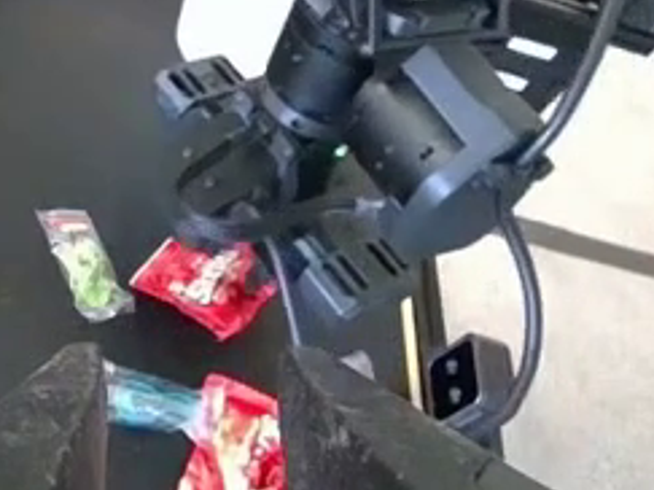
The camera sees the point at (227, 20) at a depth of 58.7 centimetres.
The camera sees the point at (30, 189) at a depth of 51.0 centimetres.
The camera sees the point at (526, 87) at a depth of 91.4 centimetres.
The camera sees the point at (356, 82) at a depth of 39.5 centimetres.
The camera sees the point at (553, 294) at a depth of 200.1 centimetres.
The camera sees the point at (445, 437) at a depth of 8.4 centimetres.
